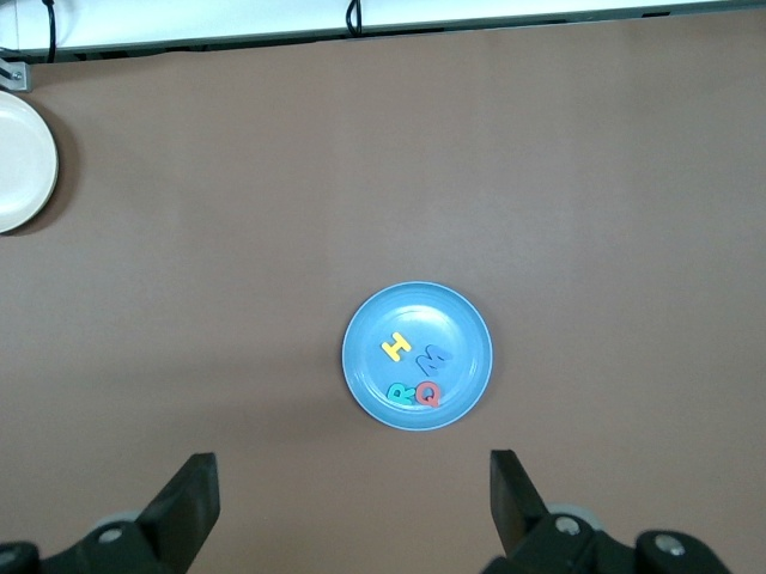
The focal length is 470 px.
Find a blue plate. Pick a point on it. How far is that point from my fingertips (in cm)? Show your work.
Where the fingertips would meet: at (355, 457), depth ≈ 16.4 cm
Blue plate: at (415, 343), depth ≈ 62.5 cm
Ahead = object depth - fingertip depth = 62.5 - 16.4 = 46.1 cm
Right of the fingertips ≈ 5.1 cm
Down from the fingertips ≈ 1.4 cm
Distance = √(ahead² + right² + down²) = √(46.1² + 5.1² + 1.4²) = 46.4 cm
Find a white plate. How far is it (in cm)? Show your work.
Pixel: (28, 146)
Edge pixels: (28, 105), (28, 219)
Apparent span = 219 - 105 = 114 px
True span ≈ 15.8 cm
Depth = focal length × true span / apparent span = 470 × 15.8 / 114 = 65.1 cm
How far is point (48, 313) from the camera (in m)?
0.649
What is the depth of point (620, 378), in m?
0.626
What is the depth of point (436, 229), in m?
0.635
